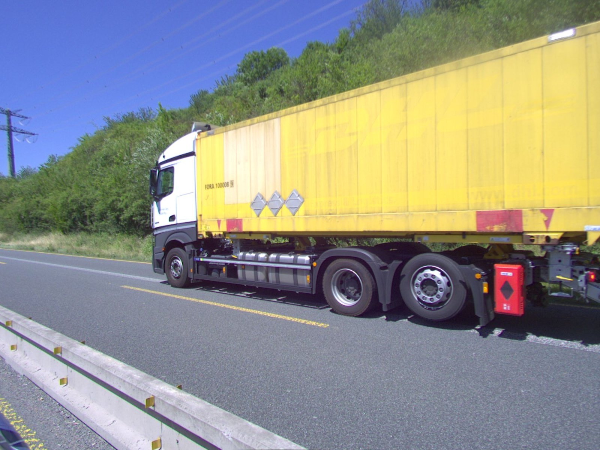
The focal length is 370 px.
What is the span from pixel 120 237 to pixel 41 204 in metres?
19.0

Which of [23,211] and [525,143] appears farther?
[23,211]

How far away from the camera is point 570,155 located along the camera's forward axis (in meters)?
4.24

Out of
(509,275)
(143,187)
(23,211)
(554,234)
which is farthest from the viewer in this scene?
(23,211)

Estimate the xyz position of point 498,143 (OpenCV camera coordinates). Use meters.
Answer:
(2.41, -0.96, 4.66)

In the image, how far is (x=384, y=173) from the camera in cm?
557

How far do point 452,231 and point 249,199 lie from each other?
384 cm

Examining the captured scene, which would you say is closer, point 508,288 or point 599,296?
point 599,296

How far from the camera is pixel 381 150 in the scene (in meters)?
5.61

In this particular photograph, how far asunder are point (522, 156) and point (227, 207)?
5341 mm

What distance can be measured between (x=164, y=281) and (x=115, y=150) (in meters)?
29.4

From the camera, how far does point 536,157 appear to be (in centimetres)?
444

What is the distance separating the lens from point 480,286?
486 cm

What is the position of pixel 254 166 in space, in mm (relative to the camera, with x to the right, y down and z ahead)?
(-892, -1115, 7266)

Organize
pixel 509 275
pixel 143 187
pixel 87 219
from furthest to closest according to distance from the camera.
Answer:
pixel 87 219
pixel 143 187
pixel 509 275

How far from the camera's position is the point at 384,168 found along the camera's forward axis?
5590mm

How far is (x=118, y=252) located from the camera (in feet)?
74.2

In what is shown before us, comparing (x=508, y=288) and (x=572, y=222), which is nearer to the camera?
(x=572, y=222)

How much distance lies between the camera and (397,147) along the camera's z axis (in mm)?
5463

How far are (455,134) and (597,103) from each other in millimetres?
1429

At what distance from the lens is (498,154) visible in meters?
4.67

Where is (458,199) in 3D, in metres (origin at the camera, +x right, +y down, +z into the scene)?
(2.07, -0.32, 5.00)

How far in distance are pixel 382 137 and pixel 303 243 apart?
2884mm
